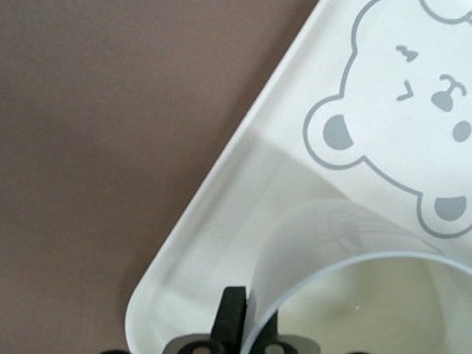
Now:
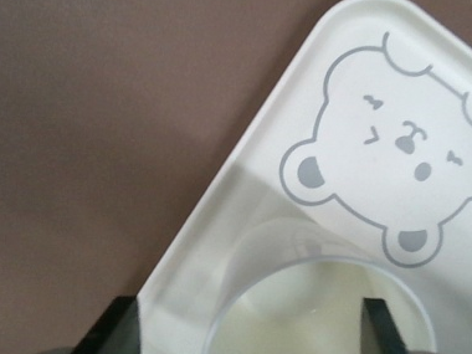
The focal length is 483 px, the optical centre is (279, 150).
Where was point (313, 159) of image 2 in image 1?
[340, 118]
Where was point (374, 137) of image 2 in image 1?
[408, 92]
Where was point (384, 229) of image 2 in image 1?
[419, 195]
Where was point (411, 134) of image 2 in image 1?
[449, 89]
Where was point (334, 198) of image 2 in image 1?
[364, 161]
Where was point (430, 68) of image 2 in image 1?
[470, 15]
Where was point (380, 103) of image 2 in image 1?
[415, 55]
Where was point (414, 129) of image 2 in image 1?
[452, 84]
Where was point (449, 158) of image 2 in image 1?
out of view
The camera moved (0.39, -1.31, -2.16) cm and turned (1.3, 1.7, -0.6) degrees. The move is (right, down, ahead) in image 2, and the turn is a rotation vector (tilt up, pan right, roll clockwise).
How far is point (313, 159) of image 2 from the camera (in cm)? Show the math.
In image 1: (340, 118)
Lens distortion: small
With the camera's turn undone = (340, 118) rotated by (-1.3, -1.7, 0.6) degrees = (326, 130)
Disparity in y = 130 - 159 = -29 px
Pixels from centre = 130 - 150 = -20 px
Depth = (focal length · move down - pixels from centre · move ahead) / disparity = (483 · (-1.31) - (-20) · (-2.16)) / (-29) = (-632.73 - 43.2) / (-29) = -675.93 / (-29) = 23.3 cm
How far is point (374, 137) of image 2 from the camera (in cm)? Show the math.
In image 1: (408, 92)
Lens distortion: small
With the camera's turn undone = (408, 92) rotated by (-1.3, -1.7, 0.6) degrees = (393, 105)
Disparity in y = 105 - 137 = -32 px
Pixels from centre = 105 - 150 = -45 px
Depth = (focal length · move down - pixels from centre · move ahead) / disparity = (483 · (-1.31) - (-45) · (-2.16)) / (-32) = (-632.73 - 97.2) / (-32) = -729.93 / (-32) = 22.8 cm
